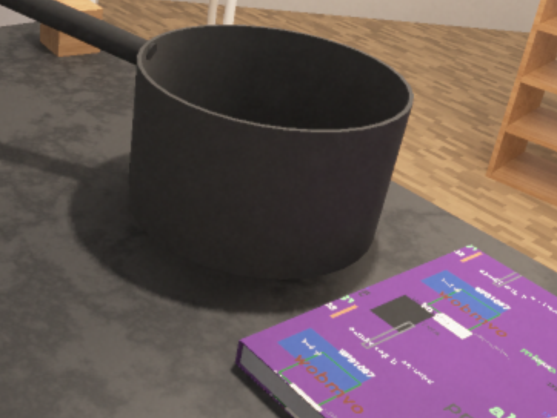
How far is it from the book at (443, 375) over to the pot at (242, 168)?
A) 36.9 centimetres
B) 17.0 centimetres
C) 173.7 centimetres
D) 80.0 centimetres
B

Depth estimate for the surface at (359, 151), please.
A) 56.1 centimetres
B) 123.1 centimetres
A

which one is more distant the surface at (494, 225) or the surface at (196, 361)
A) the surface at (196, 361)
B) the surface at (494, 225)
B

How far apart are the surface at (359, 151) and the surface at (211, 381) in real space, point to point?
A) 36.1 centimetres
B) 74.0 centimetres
C) 17.6 centimetres
C

